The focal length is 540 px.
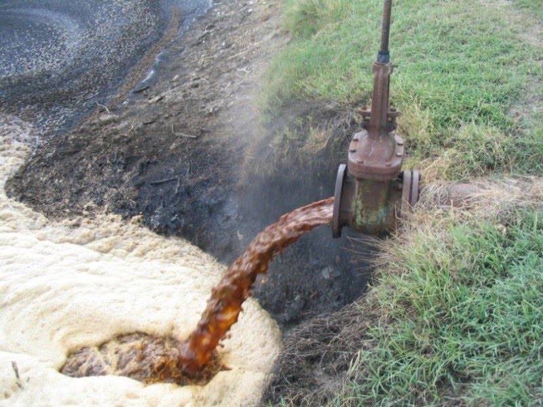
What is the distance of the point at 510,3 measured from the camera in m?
5.09

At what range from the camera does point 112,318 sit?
3.62 meters

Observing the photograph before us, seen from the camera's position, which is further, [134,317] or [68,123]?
[68,123]

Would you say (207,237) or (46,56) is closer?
(207,237)

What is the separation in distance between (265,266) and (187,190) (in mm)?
1467

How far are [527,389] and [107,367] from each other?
92.6 inches

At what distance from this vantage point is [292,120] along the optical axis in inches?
179

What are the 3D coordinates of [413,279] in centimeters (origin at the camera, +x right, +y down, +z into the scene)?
(73, 39, 279)

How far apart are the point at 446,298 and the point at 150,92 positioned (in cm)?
469

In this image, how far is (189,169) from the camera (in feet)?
16.2

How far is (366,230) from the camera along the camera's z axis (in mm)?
3172

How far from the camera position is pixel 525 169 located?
3.39 m

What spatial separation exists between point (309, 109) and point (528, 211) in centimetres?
214

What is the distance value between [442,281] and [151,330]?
194 centimetres

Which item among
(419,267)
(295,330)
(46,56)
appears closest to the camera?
(419,267)

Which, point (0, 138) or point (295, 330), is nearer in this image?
point (295, 330)

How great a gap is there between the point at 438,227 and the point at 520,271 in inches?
19.8

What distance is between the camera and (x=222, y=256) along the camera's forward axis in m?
4.38

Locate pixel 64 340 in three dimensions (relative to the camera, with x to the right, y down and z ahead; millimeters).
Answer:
(-1302, 862, 3418)

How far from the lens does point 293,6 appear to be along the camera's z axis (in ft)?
20.5

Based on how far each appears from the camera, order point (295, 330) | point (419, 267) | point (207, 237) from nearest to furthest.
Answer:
1. point (419, 267)
2. point (295, 330)
3. point (207, 237)

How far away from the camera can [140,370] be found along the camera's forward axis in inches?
132

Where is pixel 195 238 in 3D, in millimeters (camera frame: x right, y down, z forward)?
(-638, 292, 4535)
